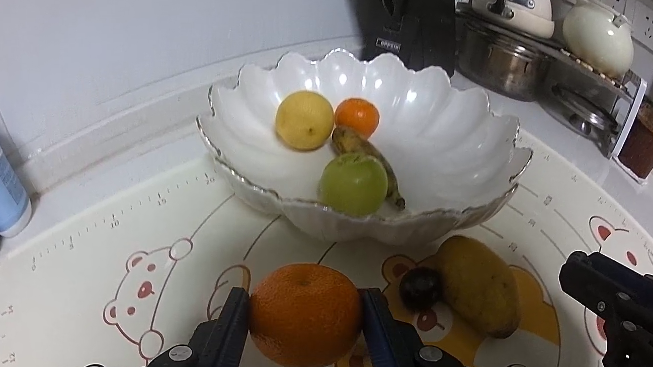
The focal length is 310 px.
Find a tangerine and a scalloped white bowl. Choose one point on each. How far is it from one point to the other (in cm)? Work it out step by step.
Tangerine: at (357, 118), depth ≈ 28.7 cm
Scalloped white bowl: at (460, 157), depth ≈ 27.9 cm
Offset in the image plane ≈ 11.0 cm
Depth offset = 28.7 - 27.9 = 0.8 cm
Distance = √(offset in the image plane² + depth offset²) = √(11.0² + 0.8²) = 11.0 cm
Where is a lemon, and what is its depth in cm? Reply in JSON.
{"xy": [305, 120], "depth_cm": 25.8}
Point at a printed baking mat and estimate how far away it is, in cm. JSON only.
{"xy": [86, 340], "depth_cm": 16.4}
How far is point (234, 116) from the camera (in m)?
0.278
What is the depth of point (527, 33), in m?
0.369
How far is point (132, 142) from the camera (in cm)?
32.5
